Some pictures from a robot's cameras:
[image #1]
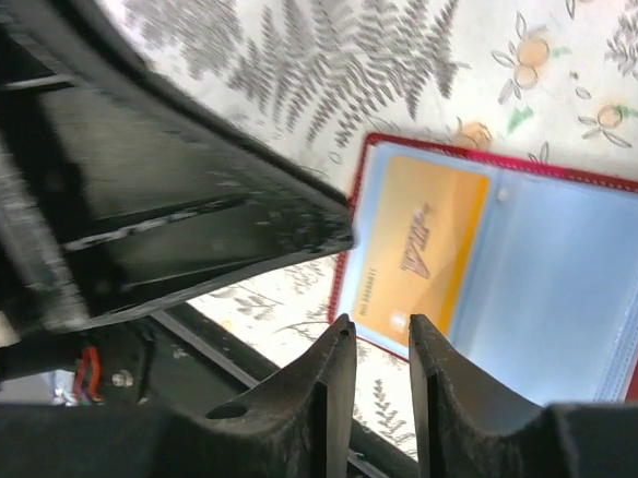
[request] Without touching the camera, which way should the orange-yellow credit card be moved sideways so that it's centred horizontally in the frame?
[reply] left
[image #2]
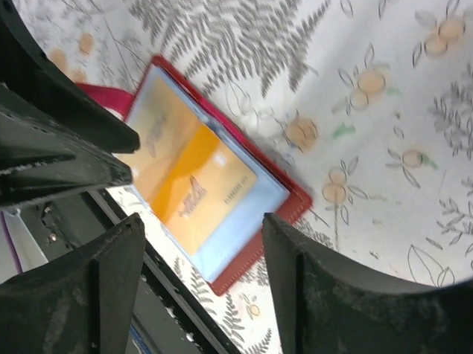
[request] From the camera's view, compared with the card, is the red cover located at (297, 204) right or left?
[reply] right
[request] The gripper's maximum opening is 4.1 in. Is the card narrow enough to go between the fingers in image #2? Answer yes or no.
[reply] yes
